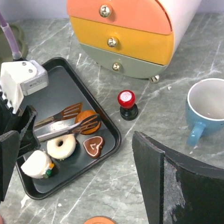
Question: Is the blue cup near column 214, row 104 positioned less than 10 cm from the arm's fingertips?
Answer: nope

